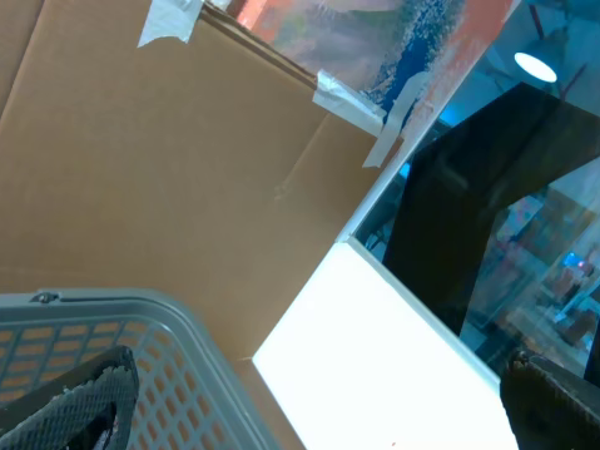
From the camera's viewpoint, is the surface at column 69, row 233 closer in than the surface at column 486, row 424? yes
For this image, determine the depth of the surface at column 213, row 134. 21.4 in
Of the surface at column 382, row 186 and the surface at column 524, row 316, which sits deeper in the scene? the surface at column 382, row 186
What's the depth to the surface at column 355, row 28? 22.4 in
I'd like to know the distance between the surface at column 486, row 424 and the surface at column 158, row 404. 19.8 in
